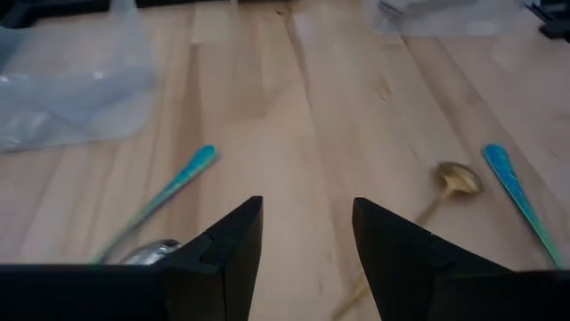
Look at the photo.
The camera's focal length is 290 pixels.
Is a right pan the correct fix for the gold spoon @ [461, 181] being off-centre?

Yes.

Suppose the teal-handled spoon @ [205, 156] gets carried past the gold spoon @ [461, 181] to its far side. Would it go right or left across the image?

Right.

